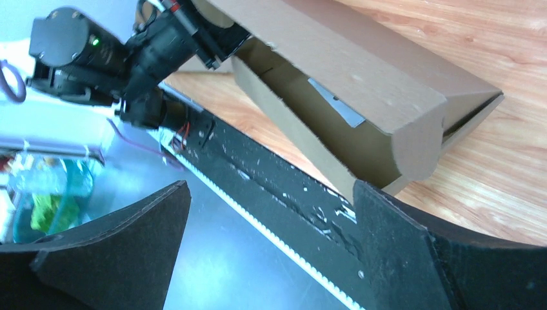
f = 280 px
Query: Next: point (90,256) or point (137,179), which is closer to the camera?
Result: Point (90,256).
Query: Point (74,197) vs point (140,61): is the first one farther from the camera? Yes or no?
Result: Yes.
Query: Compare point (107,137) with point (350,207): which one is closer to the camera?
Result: Point (350,207).
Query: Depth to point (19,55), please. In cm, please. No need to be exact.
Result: 32 cm.
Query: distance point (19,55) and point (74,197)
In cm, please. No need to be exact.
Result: 59 cm.
